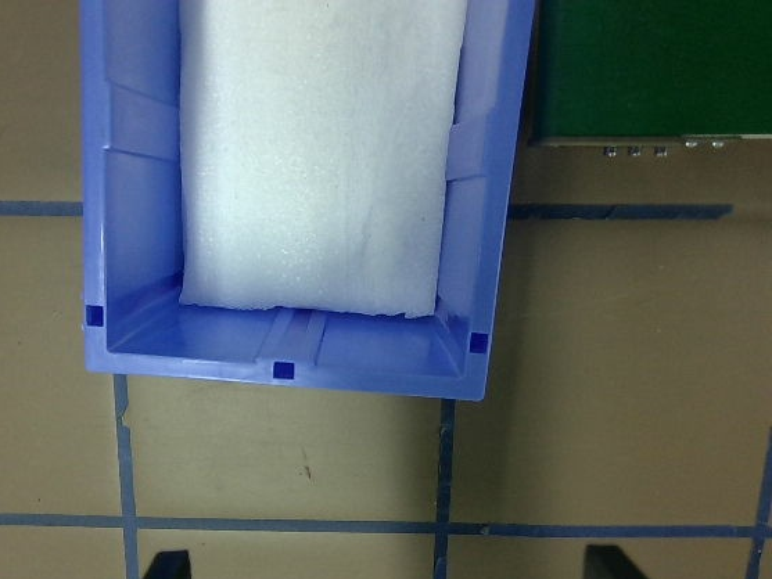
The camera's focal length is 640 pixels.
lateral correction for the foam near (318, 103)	2 centimetres to the left
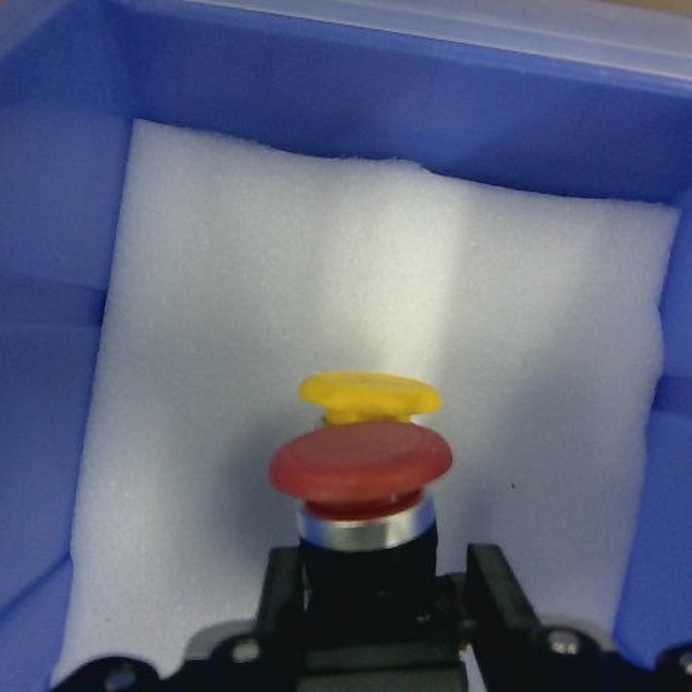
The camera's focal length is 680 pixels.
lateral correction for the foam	3 centimetres to the left
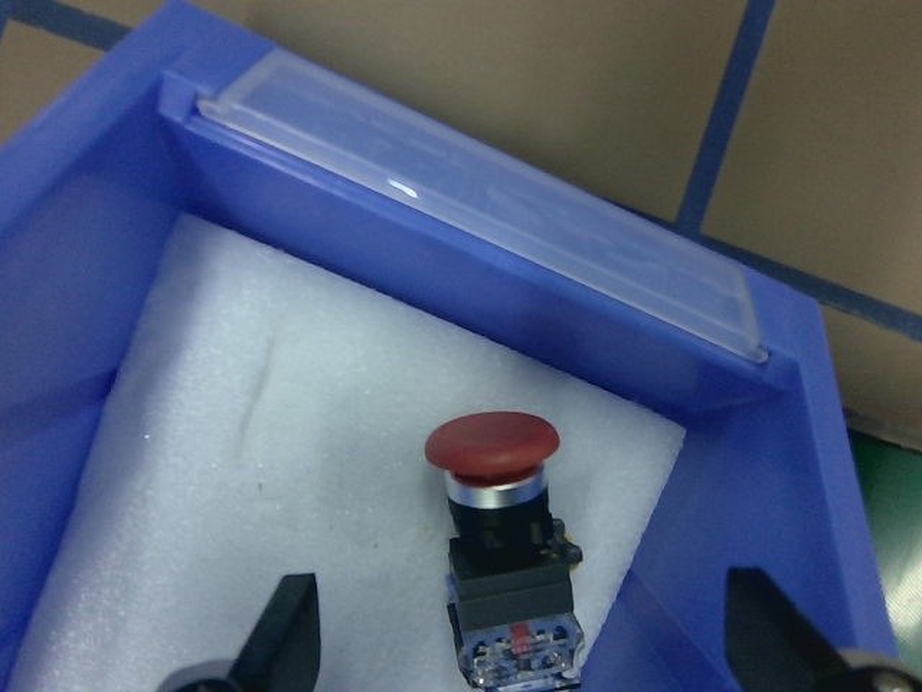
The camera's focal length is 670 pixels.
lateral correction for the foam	7 centimetres to the left
